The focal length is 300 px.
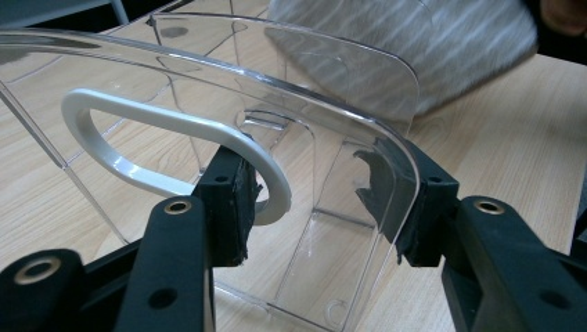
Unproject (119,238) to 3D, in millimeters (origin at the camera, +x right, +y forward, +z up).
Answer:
(-119, 204, -49)

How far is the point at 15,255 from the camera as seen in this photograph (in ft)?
0.645

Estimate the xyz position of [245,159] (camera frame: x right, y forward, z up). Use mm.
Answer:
(-15, 93, 2)

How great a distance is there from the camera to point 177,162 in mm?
257

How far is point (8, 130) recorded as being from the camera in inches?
11.38

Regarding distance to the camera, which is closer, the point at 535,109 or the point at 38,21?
the point at 535,109

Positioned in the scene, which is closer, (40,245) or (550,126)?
(40,245)

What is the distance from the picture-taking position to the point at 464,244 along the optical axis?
7.0 cm

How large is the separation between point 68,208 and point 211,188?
207mm

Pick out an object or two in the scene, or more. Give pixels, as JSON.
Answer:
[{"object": "white oval handle", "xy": [104, 109]}, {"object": "towel", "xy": [416, 47]}]

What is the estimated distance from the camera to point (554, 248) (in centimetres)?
19.9

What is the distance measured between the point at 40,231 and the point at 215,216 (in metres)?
0.205

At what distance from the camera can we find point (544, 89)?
334mm

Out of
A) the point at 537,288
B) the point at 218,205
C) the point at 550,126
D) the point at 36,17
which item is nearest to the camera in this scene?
the point at 537,288

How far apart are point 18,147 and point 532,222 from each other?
429 mm

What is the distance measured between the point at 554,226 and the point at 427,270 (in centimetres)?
10.5

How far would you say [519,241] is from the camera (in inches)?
2.42

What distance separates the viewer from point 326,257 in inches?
7.63
